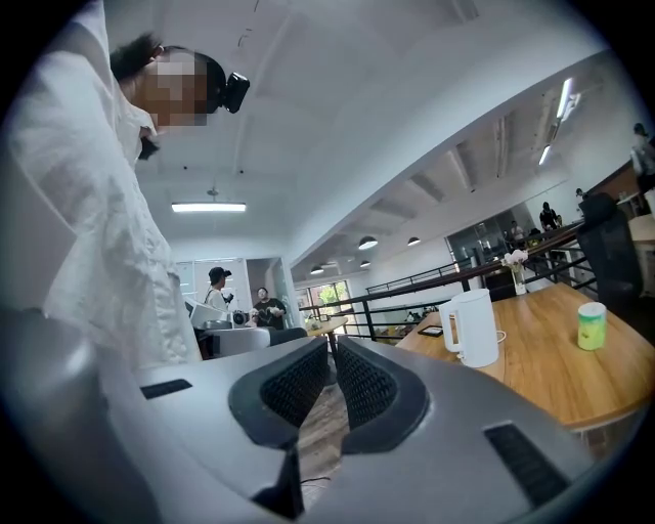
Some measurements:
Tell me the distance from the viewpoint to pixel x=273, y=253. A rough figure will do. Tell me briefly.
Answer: Depth: 3.7 m.
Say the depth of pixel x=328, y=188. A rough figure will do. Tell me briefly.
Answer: 2.5 m, roughly.
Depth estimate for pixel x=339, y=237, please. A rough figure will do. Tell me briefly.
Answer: 6.1 m.
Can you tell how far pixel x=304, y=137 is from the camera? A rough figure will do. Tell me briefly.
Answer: About 2.3 m from the camera.
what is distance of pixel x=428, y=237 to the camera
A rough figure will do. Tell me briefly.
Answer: Close to 5.8 m.
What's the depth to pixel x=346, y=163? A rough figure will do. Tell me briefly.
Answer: Looks like 2.1 m.
